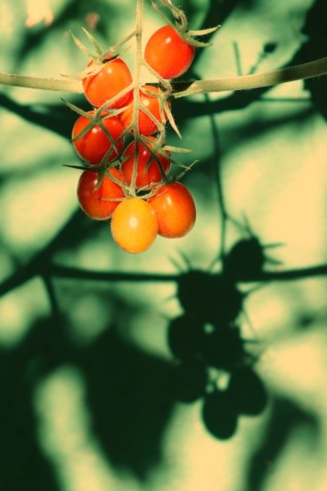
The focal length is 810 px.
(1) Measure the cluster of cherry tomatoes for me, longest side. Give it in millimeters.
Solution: 108
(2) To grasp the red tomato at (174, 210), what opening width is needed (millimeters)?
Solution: 26
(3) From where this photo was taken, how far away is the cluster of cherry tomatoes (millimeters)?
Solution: 399
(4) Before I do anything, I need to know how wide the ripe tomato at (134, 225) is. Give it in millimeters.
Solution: 22
